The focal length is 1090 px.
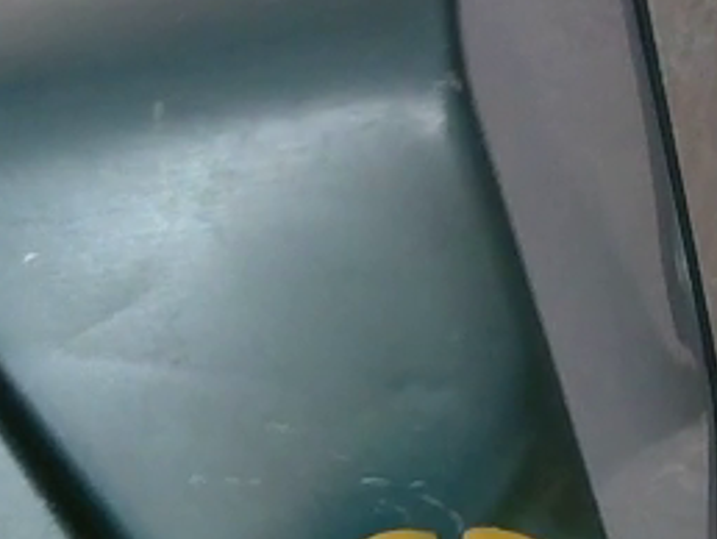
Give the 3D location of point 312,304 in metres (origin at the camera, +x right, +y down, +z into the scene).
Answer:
(-0.004, 0.003, 0.090)

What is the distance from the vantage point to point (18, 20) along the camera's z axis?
0.095 m

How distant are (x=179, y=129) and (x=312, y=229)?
1.3cm

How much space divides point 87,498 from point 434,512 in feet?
0.117

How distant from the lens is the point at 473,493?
0.099 m

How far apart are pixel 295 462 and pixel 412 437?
0.041 ft

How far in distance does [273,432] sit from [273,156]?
29 mm

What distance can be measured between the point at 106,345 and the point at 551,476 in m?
0.041

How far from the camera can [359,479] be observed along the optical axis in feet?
0.332

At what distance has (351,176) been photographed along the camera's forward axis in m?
0.081

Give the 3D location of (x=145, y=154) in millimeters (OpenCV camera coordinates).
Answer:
(-16, -9, 86)

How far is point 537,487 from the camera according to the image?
0.098 meters

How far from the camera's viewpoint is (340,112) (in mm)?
79

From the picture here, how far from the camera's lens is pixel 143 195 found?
88mm

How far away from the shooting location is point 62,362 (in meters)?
0.102

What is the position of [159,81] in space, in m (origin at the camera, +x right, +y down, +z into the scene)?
(-0.015, -0.014, 0.084)

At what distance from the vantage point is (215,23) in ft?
0.275
